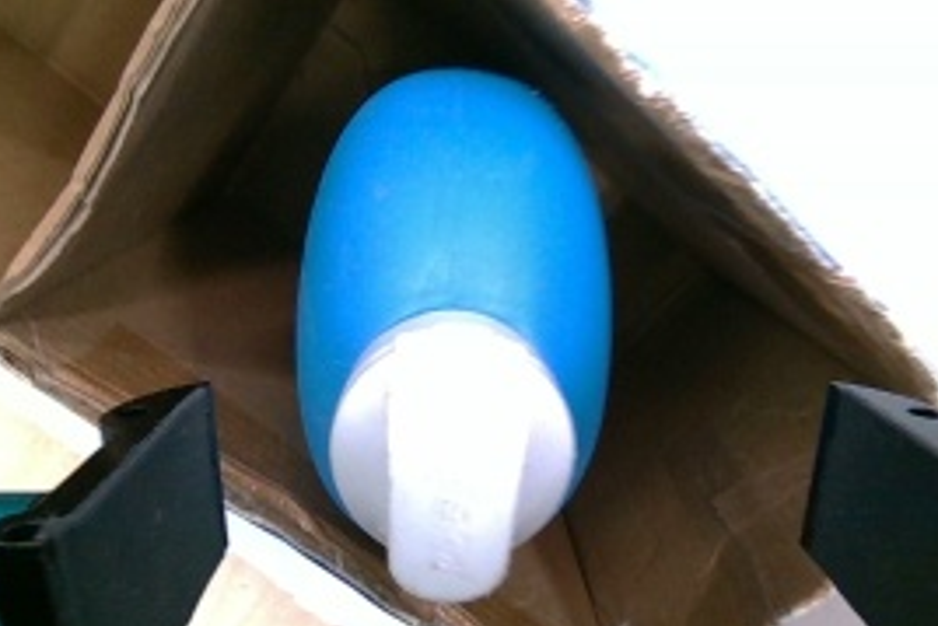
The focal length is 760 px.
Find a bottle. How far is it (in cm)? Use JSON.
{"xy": [456, 302], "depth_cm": 11.2}
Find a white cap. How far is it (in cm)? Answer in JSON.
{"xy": [449, 435], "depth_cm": 9.2}
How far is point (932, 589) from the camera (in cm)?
8.3
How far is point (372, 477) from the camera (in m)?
0.108
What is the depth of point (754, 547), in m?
0.172
